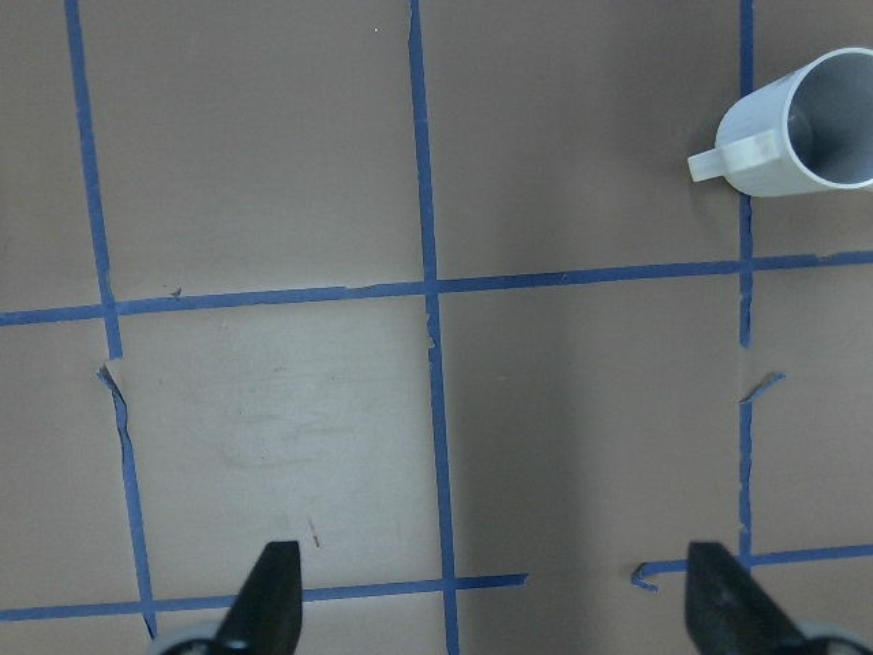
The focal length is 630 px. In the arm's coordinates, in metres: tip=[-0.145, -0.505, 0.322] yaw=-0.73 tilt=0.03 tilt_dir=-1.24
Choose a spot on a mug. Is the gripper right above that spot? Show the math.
Mug: pixel (771, 142)
Spot straight below the gripper: (446, 355)
Offset right in the image ≈ 0.193 m
Offset up in the image ≈ 0.141 m
Image right, in the arm's axes = (cos(yaw), sin(yaw)) = (cos(-0.73), sin(-0.73)) = (0.745, -0.667)
Image up, in the arm's axes = (-sin(yaw), cos(yaw)) = (0.667, 0.745)
Move = offset right * image right + offset up * image up = 0.193 * (0.745, -0.667) + 0.141 * (0.667, 0.745) = (0.238, -0.024) m
Goal = tip + move = (-0.145, -0.505) + (0.238, -0.024) = (0.093, -0.529) m
Length of the move = sqrt(0.238^2 + (-0.024)^2) = 0.239 m
Lined up (within 0.02 m)? 0.239 >= 0.02, so no
